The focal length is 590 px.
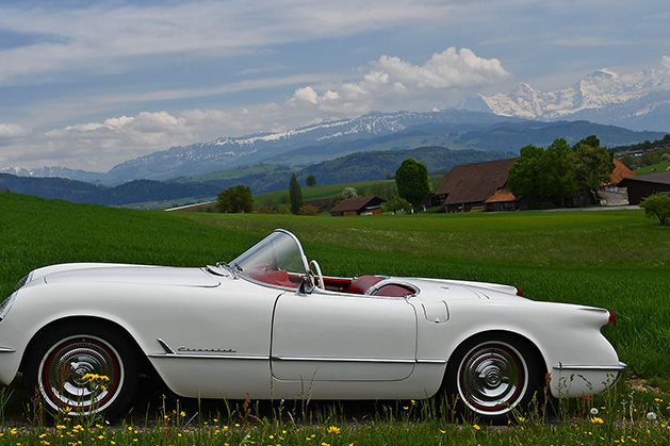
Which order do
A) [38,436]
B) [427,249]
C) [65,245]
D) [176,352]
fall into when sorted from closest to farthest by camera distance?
[38,436], [176,352], [65,245], [427,249]

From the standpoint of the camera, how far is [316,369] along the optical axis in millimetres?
4460

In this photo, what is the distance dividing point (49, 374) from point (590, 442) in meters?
3.63

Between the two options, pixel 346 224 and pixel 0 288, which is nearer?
pixel 0 288

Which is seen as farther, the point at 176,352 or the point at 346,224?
the point at 346,224

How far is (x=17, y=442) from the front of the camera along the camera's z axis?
132 inches

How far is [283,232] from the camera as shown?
5682 millimetres

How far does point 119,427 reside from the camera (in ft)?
13.8

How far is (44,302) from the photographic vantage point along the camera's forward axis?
415 centimetres

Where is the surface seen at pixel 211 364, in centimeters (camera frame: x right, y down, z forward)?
(-92, 105, 438)

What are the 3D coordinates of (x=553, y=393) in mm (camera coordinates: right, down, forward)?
(1768, 1383, 4875)

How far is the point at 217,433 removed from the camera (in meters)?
3.51

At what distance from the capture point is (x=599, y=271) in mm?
25308

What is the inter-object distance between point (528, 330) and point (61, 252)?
11.4m

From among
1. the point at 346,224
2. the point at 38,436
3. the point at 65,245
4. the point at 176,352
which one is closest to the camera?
the point at 38,436

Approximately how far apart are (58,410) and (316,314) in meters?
1.96

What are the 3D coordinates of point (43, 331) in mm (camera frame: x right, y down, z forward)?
(-2079, 774, 4160)

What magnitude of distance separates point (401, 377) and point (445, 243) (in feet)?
121

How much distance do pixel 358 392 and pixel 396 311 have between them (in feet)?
2.27

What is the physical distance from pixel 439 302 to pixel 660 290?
10082mm

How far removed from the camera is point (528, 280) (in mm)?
15545

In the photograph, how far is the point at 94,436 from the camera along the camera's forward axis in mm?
3415
